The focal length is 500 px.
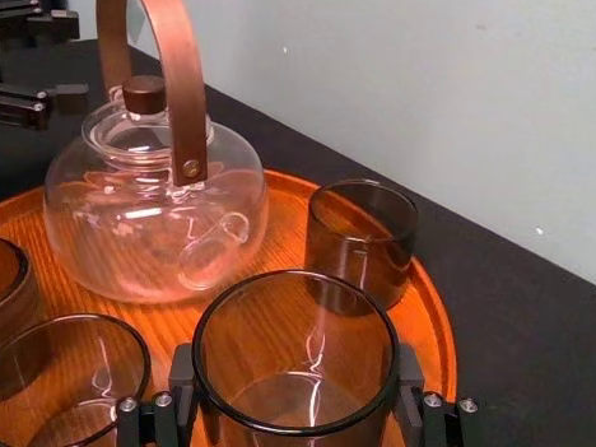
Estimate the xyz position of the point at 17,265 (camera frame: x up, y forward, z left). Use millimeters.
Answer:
(-22, 255, 147)

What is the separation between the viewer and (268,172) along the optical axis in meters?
0.423

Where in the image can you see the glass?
(294, 363)

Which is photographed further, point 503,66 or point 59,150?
point 59,150

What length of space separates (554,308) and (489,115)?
147mm

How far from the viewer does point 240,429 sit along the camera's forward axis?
0.156 metres

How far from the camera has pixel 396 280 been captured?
0.304 meters

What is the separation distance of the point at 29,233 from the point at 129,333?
19.8 cm

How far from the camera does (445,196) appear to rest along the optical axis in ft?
1.436

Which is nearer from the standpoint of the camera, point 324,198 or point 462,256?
point 324,198

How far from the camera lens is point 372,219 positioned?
0.329 metres

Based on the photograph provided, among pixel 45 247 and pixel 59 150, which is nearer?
pixel 45 247

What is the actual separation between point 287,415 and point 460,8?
0.313m

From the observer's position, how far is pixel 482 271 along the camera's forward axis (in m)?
0.359

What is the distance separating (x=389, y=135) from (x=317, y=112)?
0.094m

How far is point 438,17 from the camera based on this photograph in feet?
1.253

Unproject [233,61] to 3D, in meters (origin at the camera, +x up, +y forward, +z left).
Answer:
(0.196, 0.598, 0.078)

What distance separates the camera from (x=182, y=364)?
16.6cm
